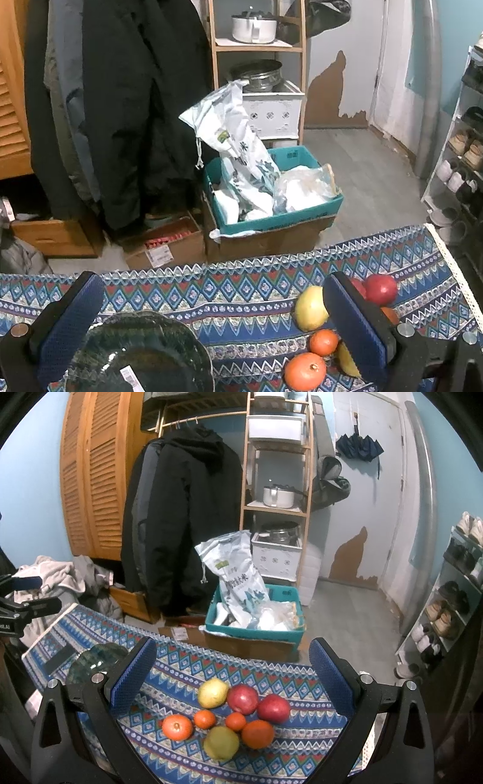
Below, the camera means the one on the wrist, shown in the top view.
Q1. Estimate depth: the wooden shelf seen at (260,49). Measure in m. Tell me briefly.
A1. Estimated at 0.735 metres.

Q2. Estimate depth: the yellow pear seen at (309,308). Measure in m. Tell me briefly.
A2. Estimated at 0.406 metres.

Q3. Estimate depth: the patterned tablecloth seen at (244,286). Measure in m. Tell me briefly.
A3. Estimated at 0.472 metres.

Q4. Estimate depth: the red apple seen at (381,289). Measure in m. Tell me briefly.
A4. Estimated at 0.417 metres.

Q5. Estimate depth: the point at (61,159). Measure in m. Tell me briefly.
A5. Estimated at 0.548 metres.

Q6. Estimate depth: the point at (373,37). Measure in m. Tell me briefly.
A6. Estimated at 1.440 metres.

